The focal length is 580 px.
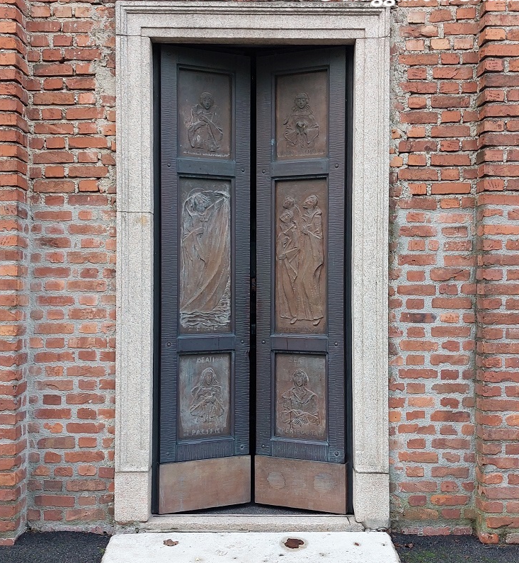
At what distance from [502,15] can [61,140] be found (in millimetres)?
2652

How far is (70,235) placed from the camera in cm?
345

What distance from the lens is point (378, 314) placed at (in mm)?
3440

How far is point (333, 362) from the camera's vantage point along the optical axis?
3.54 meters

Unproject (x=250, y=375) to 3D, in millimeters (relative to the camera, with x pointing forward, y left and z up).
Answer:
(3759, 60, -615)

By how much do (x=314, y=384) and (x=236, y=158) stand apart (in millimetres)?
1509

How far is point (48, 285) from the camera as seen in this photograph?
3443 millimetres

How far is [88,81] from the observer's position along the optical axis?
344 centimetres

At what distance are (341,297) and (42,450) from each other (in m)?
2.03

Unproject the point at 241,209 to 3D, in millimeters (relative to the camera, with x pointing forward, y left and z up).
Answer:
(3671, 113, 459)

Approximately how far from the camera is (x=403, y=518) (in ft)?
11.4

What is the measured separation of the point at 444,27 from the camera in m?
3.45

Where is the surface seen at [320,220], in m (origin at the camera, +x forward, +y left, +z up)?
(3.60, -0.38, 0.38)

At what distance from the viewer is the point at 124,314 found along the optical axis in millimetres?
3403

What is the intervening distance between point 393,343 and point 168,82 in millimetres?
2086

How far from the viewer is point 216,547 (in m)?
3.20

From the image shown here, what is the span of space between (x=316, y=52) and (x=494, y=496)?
9.29 ft

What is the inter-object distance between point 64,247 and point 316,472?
207cm
